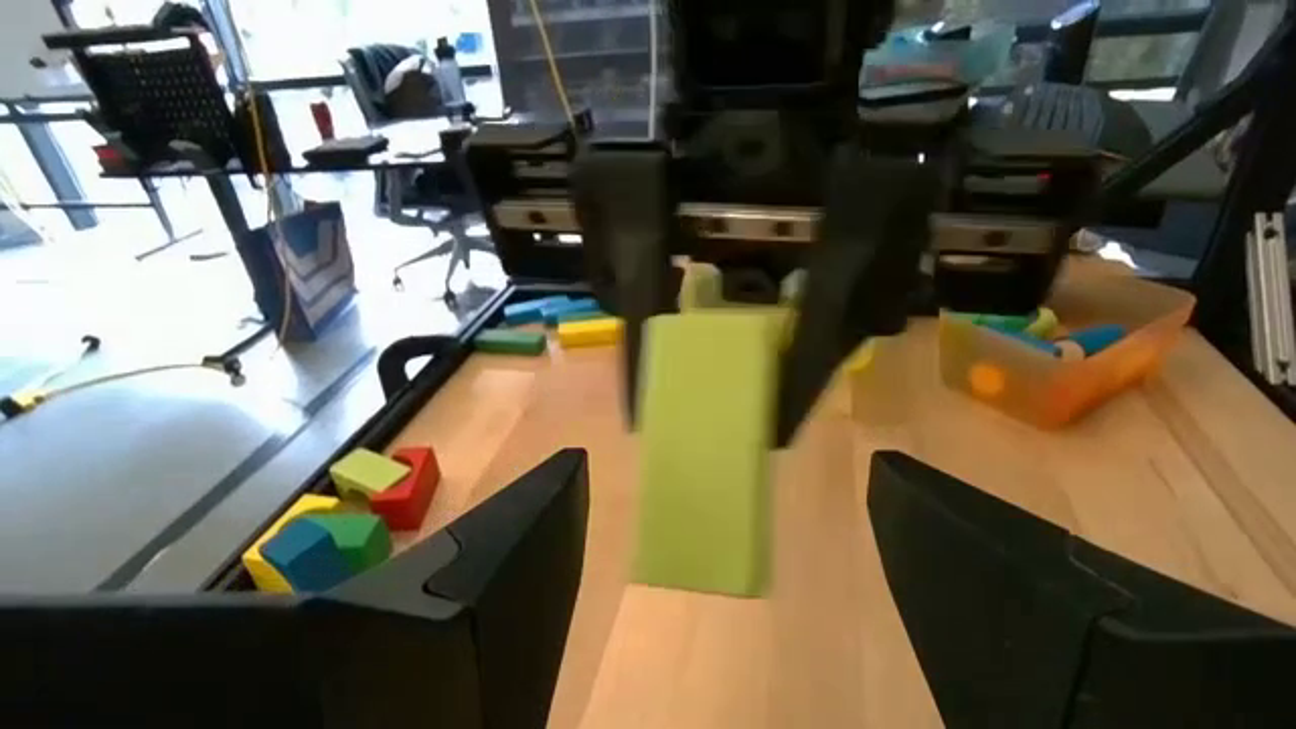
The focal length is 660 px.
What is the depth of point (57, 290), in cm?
349.4
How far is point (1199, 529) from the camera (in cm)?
40.9
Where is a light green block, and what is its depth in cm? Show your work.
Pixel: (709, 371)
Edge pixels: (700, 590), (710, 313)
Span in the image = √((710 − 700)² + (590 − 313)²) = 277 px
Real span ≈ 6.2 cm
Distance from the camera = focal length × real span / span in the image = 660 × 6.2 / 277 = 14.8 cm
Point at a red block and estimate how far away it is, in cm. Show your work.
Pixel: (397, 505)
Edge pixels: (388, 525), (427, 447)
Span in the image = √((427 − 388)² + (525 − 447)²) = 87 px
Real span ≈ 6.3 cm
Distance from the camera = focal length × real span / span in the image = 660 × 6.3 / 87 = 47.8 cm
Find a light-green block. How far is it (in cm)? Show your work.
Pixel: (367, 472)
Edge pixels: (337, 489), (389, 458)
Span in the image = √((389 − 337)² + (489 − 458)²) = 61 px
Real span ≈ 4.4 cm
Distance from the camera = focal length × real span / span in the image = 660 × 4.4 / 61 = 47.6 cm
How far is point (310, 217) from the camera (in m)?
2.818
